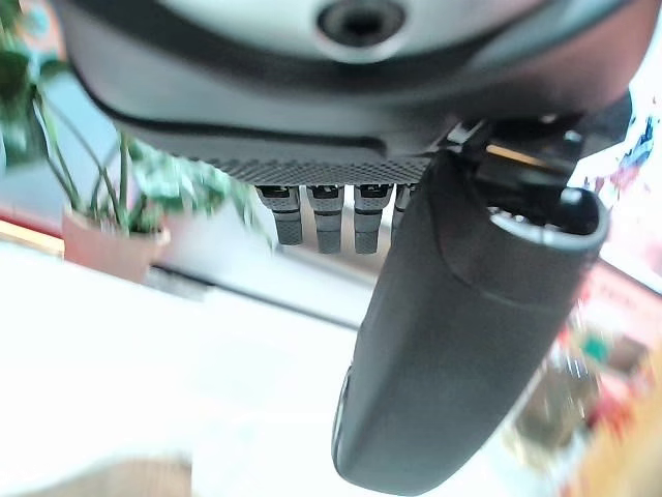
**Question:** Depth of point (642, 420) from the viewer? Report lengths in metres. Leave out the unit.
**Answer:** 0.252

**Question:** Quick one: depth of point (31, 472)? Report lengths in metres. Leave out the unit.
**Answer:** 0.146

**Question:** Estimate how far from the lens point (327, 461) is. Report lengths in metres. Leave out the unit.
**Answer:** 0.233

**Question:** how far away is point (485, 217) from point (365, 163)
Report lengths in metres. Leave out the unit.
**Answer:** 0.033

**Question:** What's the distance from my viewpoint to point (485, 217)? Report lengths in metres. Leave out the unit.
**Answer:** 0.051

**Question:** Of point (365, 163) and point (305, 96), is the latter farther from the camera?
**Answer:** no

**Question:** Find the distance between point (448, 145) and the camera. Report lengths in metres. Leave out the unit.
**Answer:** 0.061

